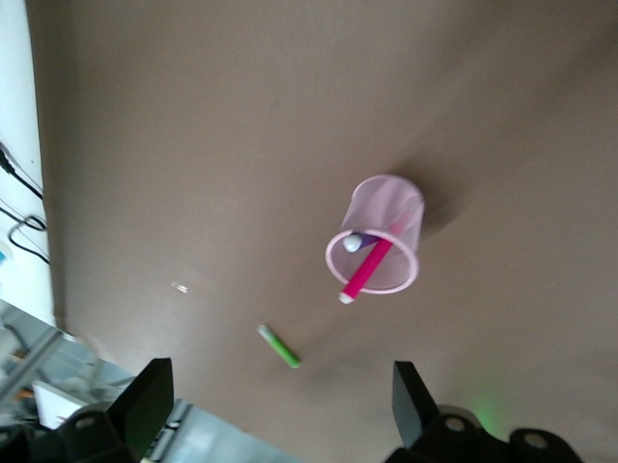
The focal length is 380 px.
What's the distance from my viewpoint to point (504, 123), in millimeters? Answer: about 331 mm
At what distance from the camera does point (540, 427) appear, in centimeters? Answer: about 65.8 cm
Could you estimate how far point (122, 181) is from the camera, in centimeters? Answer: about 55.9 cm
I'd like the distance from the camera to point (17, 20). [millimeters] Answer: about 419 mm
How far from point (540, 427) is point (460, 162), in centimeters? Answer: about 57.0 cm
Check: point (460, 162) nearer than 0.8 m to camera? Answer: yes
